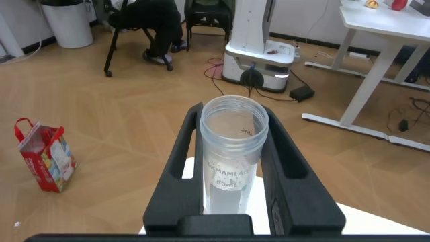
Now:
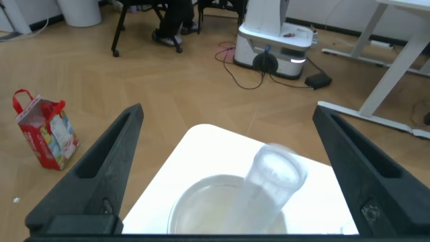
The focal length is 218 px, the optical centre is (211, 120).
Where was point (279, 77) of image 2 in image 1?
[265, 91]
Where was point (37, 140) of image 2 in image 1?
[38, 165]
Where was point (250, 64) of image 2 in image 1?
[238, 80]
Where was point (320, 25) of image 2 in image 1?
[301, 39]
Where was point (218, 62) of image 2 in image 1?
[207, 79]
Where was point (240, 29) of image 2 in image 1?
[226, 48]
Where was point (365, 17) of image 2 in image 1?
[342, 30]
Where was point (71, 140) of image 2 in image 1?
[69, 163]
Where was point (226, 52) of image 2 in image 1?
[215, 68]
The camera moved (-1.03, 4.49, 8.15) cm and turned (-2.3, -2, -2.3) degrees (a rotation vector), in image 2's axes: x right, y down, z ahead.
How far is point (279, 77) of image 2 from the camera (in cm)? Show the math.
Same point in image 1: (265, 91)
Lens distortion: small
With the camera's turn undone = (265, 91) rotated by (2.3, 2, 2.3) degrees = (275, 84)
Parallax in y = 84 - 77 = 7 px, too small to triangulate
Depth by eye ≈ 177.1 cm
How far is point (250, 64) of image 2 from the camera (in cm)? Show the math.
Same point in image 1: (238, 80)
Lens distortion: small
With the camera's turn undone = (238, 80) rotated by (2.3, 2, 2.3) degrees = (248, 72)
Parallax in y = 72 - 64 = 8 px, too small to triangulate
Depth by eye ≈ 180.5 cm
